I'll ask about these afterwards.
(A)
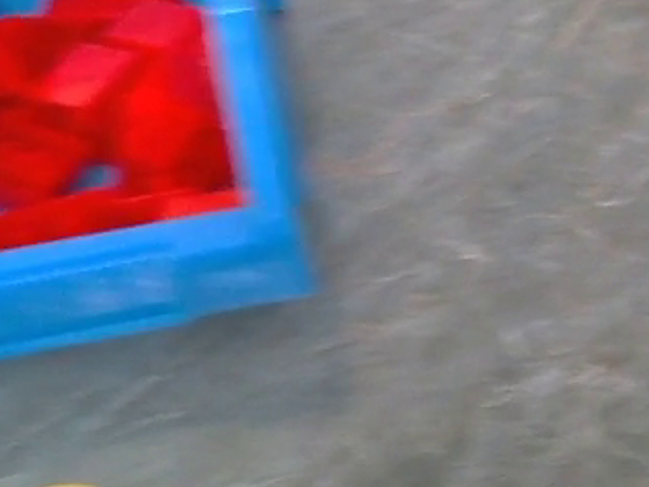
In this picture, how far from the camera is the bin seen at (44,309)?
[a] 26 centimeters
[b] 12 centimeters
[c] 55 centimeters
[a]
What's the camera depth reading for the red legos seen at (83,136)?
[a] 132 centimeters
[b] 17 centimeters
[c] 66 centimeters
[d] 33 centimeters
[d]
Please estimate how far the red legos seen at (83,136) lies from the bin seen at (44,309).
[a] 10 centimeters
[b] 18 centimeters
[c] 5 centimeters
[a]
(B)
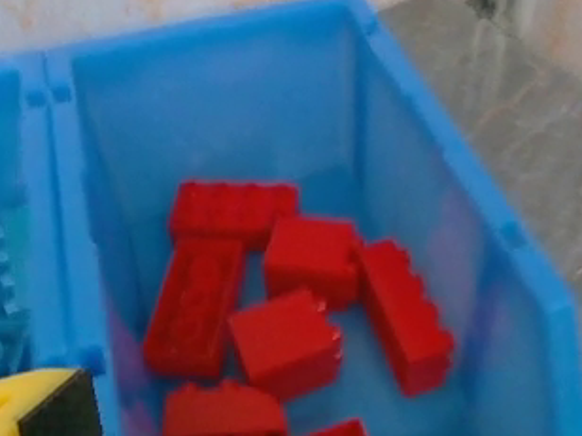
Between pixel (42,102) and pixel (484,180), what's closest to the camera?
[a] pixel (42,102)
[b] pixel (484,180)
[b]
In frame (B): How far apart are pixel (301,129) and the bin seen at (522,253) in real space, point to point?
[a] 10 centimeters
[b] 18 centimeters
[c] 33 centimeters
[b]
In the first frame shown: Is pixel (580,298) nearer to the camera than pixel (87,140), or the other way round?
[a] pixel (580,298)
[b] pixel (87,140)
[a]
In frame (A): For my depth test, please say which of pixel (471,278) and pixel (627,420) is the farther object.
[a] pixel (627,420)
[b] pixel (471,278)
[b]
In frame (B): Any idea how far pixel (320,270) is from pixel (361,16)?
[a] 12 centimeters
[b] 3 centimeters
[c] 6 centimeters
[a]
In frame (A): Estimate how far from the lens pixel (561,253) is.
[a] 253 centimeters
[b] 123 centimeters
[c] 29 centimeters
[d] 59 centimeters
[c]
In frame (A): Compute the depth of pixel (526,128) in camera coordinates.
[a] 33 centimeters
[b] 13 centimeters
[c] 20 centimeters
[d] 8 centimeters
[a]
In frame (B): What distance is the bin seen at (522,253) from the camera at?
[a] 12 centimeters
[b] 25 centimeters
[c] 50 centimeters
[b]
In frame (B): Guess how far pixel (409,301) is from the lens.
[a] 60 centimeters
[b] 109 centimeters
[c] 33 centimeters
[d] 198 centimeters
[c]
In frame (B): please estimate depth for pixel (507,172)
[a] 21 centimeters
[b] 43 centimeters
[b]
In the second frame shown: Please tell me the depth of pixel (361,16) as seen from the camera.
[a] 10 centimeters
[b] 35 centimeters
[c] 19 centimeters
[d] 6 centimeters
[b]
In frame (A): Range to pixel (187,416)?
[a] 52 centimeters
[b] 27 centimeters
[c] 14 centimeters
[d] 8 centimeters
[b]
